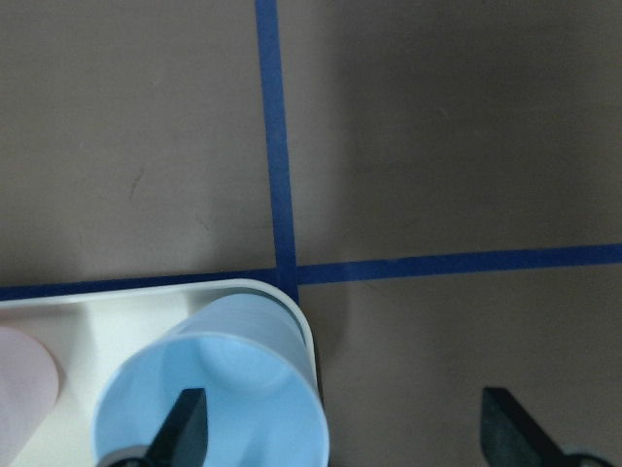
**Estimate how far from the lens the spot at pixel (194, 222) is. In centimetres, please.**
22.0 cm

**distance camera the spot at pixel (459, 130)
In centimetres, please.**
21.4 cm

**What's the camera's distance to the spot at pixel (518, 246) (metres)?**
0.222 m

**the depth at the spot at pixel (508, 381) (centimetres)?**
23.3 cm

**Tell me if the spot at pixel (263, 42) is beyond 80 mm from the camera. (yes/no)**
yes

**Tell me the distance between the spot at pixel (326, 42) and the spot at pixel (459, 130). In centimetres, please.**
7.5 cm

